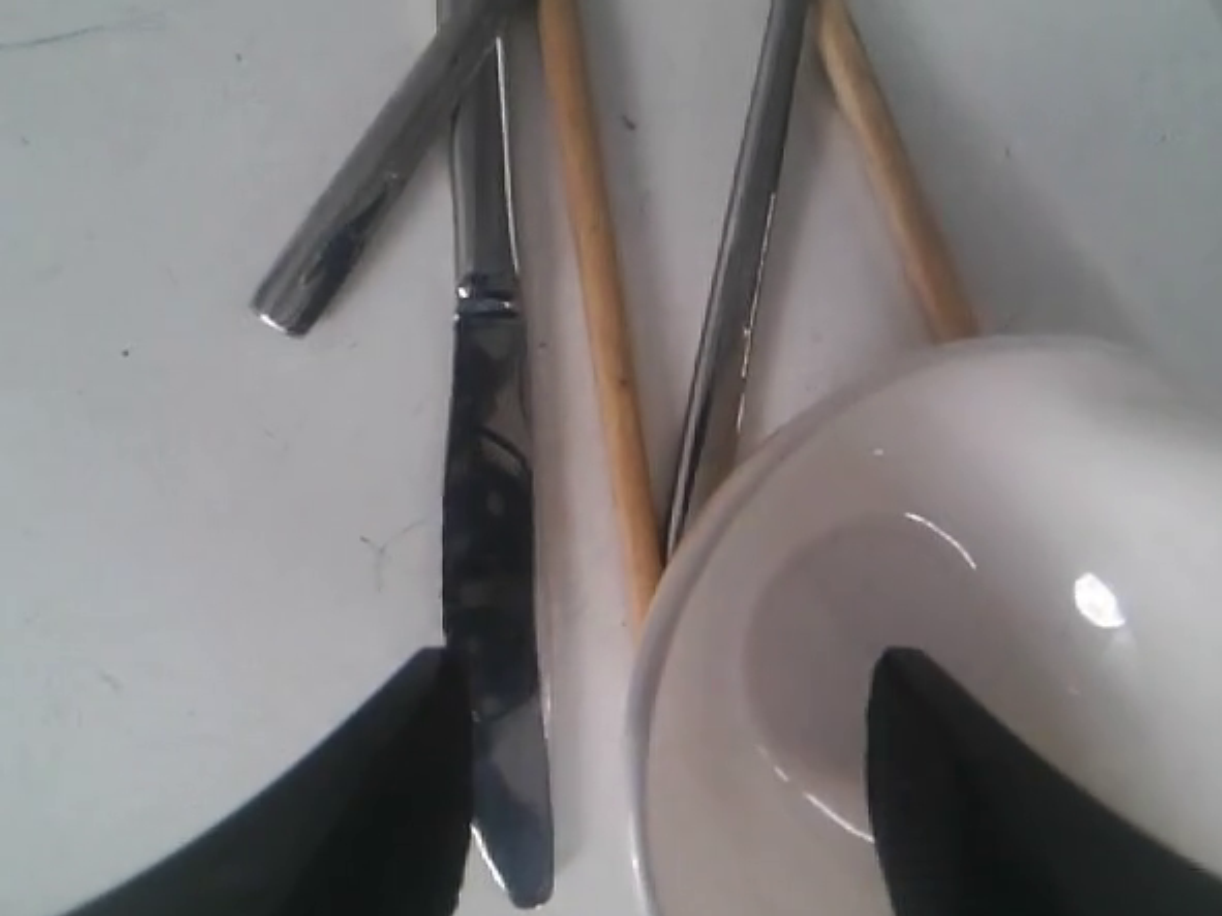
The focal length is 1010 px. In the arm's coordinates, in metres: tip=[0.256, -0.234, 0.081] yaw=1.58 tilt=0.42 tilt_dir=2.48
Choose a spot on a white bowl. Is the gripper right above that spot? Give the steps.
White bowl: at (1026, 511)
Going straight down, the gripper lands at: (645, 693)
Offset right in the picture ~ 0.070 m
Offset up in the picture ~ 0.020 m
Picture right, in the arm's axes = (cos(yaw), sin(yaw)) = (cos(1.58), sin(1.58)) = (-0.009, 1.000)
Picture up, in the arm's axes = (-sin(yaw), cos(yaw)) = (-1.000, -0.009)
Move = offset right * picture right + offset up * picture up = 0.070 * (-0.009, 1.000) + 0.020 * (-1.000, -0.009) = (-0.021, 0.070) m
Goal = tip + move = (0.256, -0.234) + (-0.021, 0.070) = (0.235, -0.164) m
Distance to move = sqrt((-0.021)**2 + 0.070**2) = 0.073 m
Lined up (within 0.02 m)? 0.073 >= 0.02, so no
